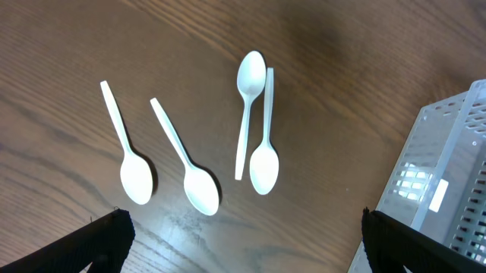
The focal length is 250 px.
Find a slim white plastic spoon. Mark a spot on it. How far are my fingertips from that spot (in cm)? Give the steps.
Where the fingertips would meet: at (242, 224), depth ≈ 9.5 cm
Slim white plastic spoon: at (263, 160), depth ≈ 31.8 cm
Forward = object depth - fingertip depth = 31.8 - 9.5 = 22.3 cm
Right of the fingertips ≈ 2.6 cm
Down from the fingertips ≈ -0.4 cm
Distance = √(forward² + right² + down²) = √(22.3² + 2.6² + (-0.4)²) = 22.5 cm
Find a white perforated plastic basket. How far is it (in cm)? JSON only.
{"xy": [427, 192], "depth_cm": 24.9}
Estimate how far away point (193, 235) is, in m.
0.32
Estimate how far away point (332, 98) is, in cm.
34.0
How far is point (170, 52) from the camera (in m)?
0.33
